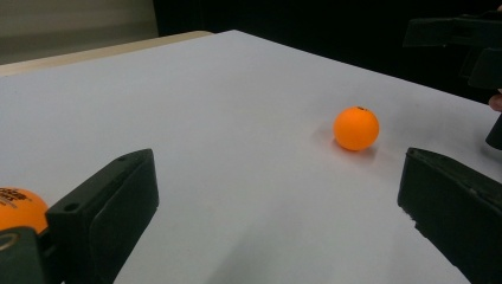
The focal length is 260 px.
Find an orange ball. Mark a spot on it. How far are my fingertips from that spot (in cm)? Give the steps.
Where the fingertips would meet: pixel (273, 159), depth: about 11.4 cm
Orange ball: pixel (356, 127), depth: about 22.1 cm
Ahead = object depth - fingertip depth = 22.1 - 11.4 = 10.7 cm
Right of the fingertips: about 8.1 cm
Down from the fingertips: about -2.0 cm
Distance = sqrt(ahead^2 + right^2 + down^2) = sqrt(10.7^2 + 8.1^2 + (-2.0)^2) = 13.6 cm
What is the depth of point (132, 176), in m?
0.072
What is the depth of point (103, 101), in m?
0.271
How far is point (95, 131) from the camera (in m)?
0.229
